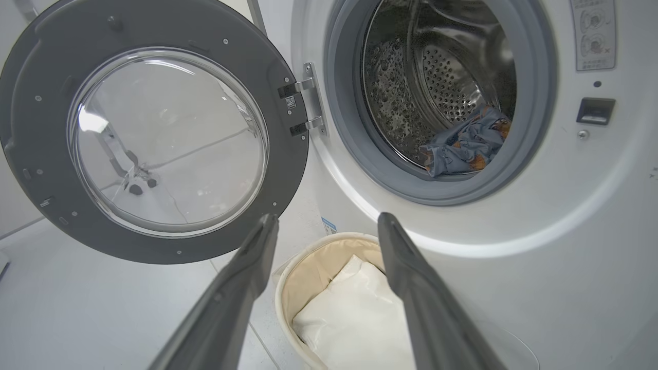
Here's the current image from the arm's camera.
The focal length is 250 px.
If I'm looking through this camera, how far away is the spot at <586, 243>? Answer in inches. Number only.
9.6
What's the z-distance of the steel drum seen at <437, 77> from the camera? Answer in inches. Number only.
25.1
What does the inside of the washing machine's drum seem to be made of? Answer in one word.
Metal
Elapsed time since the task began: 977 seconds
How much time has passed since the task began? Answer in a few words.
977 seconds
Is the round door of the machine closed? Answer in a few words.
No, it's open.
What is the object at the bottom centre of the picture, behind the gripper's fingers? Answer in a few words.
A laundry basket
